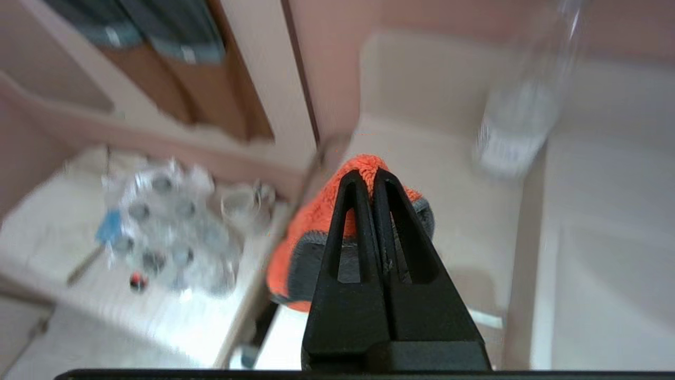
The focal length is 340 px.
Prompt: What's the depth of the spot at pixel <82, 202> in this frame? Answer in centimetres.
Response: 95.6 cm

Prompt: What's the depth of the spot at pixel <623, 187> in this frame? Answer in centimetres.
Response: 33.1 cm

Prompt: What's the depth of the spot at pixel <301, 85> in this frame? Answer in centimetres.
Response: 53.0 cm

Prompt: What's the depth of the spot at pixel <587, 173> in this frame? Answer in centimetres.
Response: 34.2 cm

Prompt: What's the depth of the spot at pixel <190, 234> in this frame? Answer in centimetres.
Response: 73.1 cm

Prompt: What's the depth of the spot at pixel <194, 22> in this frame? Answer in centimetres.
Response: 45.1 cm

